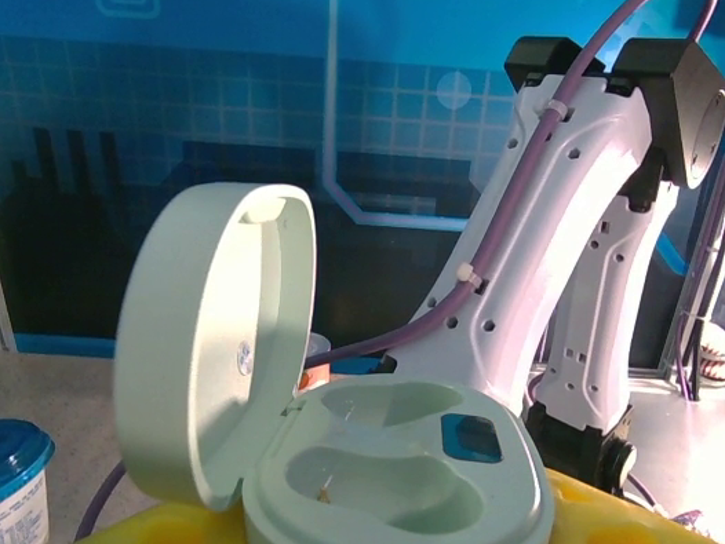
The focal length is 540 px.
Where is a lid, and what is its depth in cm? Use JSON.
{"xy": [190, 372], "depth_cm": 5.3}
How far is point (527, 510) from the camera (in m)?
0.063
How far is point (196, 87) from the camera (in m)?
0.665
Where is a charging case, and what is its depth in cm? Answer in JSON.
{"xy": [393, 492], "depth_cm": 7.0}
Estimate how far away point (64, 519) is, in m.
0.489
